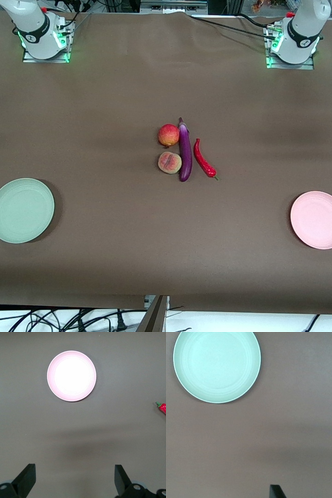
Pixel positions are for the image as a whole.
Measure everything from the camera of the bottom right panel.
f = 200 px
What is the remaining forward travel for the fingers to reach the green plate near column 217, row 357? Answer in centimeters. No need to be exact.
About 39cm.

